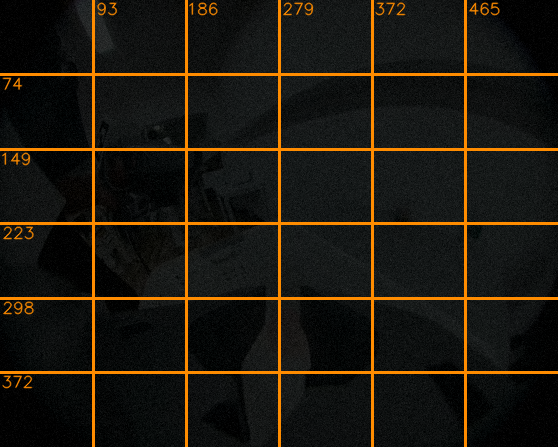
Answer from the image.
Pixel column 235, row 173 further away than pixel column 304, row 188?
Yes.

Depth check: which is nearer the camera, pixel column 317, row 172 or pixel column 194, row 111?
Pixel column 317, row 172 is in front.

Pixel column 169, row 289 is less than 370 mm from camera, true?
Yes.

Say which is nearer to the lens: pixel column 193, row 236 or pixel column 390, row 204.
Looks like pixel column 390, row 204.

